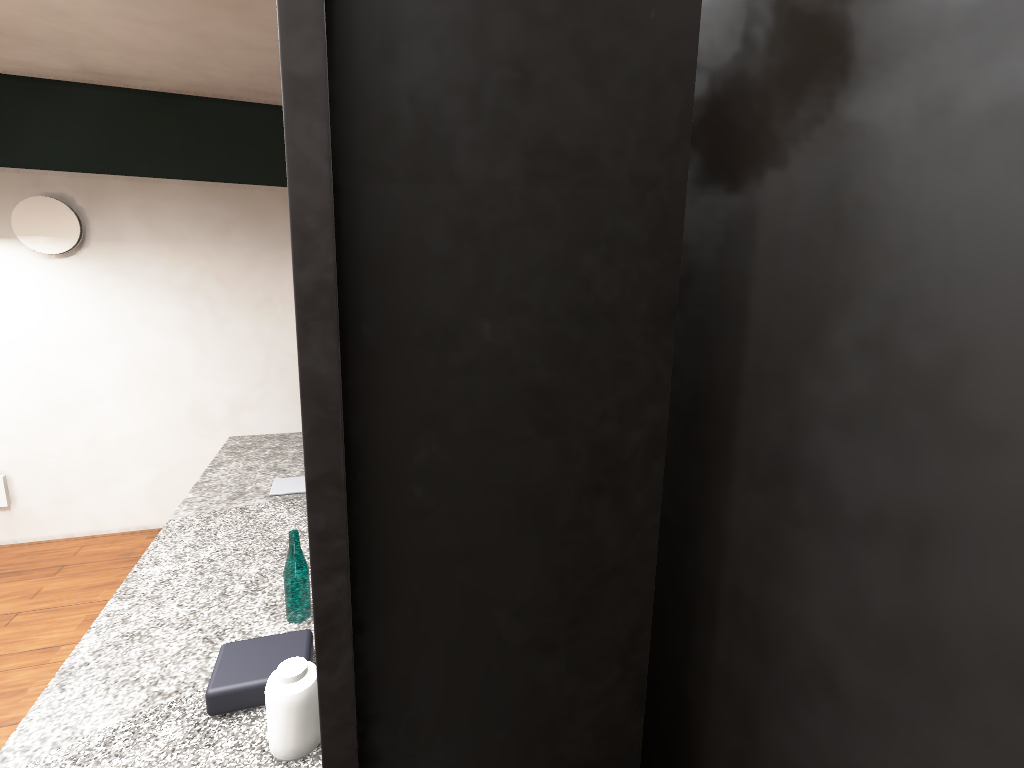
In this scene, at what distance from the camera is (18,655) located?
8.523 feet

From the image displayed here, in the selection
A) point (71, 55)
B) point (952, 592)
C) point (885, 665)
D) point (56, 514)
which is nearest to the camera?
point (952, 592)

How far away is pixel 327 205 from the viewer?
1.217 ft

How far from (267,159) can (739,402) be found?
4052mm

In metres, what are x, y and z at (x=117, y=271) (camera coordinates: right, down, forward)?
(-2.720, -0.776, 3.551)

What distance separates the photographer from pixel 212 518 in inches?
84.10

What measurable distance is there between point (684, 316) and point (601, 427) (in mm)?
240

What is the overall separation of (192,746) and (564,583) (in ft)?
3.563

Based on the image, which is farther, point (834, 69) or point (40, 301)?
point (40, 301)

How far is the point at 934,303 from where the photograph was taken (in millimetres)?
380

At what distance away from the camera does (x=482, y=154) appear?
0.426 m

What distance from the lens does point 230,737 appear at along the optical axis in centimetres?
112.0

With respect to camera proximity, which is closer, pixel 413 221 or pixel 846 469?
pixel 413 221

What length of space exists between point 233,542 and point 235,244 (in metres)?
2.591

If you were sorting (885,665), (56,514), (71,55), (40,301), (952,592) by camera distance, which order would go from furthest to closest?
(56,514), (40,301), (71,55), (885,665), (952,592)

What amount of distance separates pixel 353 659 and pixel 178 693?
44.28 inches

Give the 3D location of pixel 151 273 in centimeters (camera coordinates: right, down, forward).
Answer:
(-253.0, -77.5, 361.3)

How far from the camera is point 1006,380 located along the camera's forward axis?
0.341 meters

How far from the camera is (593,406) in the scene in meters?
0.503

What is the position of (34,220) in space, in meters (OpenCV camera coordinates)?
(-3.063, -1.049, 3.303)

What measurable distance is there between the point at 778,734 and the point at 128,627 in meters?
1.683

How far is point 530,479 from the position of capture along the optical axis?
0.497 metres

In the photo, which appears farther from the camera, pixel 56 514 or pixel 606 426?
pixel 56 514
